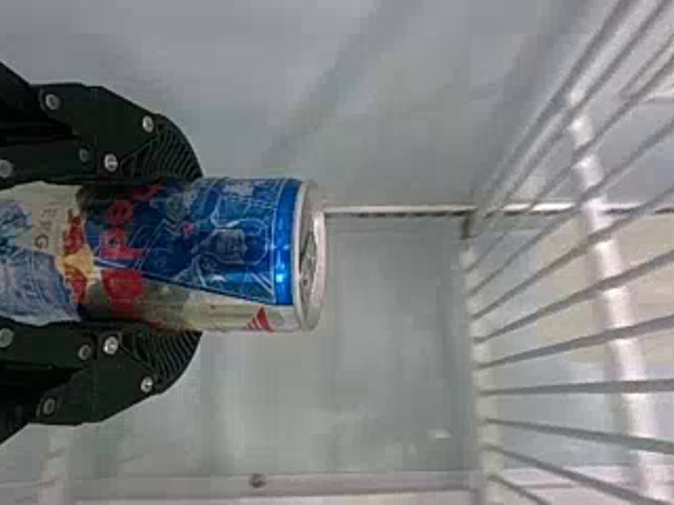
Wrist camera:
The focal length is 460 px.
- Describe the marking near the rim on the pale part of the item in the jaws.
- a small red striped triangle
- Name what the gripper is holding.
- a Red Bull can
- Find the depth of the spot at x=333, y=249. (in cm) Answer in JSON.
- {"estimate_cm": 35.4}
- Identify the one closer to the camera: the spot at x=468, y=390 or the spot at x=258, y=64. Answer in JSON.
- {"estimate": "spot at x=258, y=64"}
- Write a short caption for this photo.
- A black robotic gripper holds a drink can beside a white wire rack.
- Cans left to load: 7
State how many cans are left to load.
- 7 cans
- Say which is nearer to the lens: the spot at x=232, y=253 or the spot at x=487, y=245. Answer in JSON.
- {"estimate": "spot at x=232, y=253"}
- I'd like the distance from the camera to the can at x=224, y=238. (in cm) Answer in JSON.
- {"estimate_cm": 14.2}
